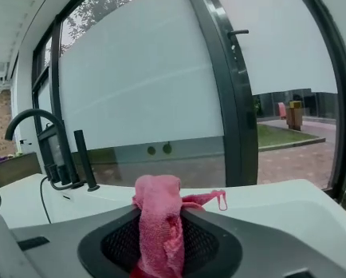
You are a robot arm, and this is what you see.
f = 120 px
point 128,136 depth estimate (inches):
32.1
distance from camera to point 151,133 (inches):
30.0
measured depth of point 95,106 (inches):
33.9
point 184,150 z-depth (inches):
29.2
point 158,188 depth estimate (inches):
3.7
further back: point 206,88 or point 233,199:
point 206,88
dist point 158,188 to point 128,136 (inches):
30.9
